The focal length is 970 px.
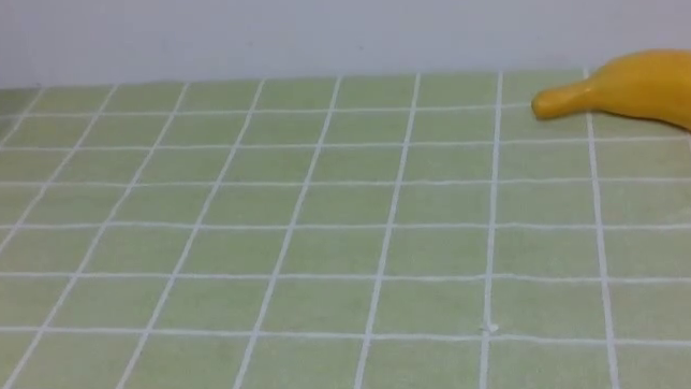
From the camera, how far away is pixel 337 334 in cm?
38.2

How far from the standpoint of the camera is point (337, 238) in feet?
1.455

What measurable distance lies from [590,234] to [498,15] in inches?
7.28

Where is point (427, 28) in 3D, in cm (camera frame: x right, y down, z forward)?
(4.8, -9.6, 57.4)

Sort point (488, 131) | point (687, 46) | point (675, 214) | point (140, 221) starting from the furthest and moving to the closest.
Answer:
point (687, 46) > point (488, 131) > point (140, 221) > point (675, 214)

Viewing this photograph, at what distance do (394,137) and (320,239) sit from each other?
101 mm

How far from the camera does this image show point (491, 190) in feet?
1.524

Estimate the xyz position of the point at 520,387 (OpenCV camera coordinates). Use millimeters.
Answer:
(64, 70, 347)

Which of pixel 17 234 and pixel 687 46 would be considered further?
pixel 687 46

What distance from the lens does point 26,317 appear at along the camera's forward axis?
41.2cm

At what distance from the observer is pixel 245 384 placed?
14.26 inches

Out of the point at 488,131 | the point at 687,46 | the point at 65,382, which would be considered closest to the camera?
the point at 65,382

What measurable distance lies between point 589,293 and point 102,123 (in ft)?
1.018

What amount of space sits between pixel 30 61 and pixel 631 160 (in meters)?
0.371

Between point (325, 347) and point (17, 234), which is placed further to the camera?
point (17, 234)

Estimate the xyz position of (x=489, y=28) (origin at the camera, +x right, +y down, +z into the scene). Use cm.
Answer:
(8.3, -9.5, 56.9)

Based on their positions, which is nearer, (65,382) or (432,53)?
(65,382)

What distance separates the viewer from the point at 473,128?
20.45 inches

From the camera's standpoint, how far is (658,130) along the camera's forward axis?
49.4cm

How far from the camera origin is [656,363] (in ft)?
1.152

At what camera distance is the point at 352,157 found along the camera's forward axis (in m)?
0.508

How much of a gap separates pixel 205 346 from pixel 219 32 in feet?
0.851

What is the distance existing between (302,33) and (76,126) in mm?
143
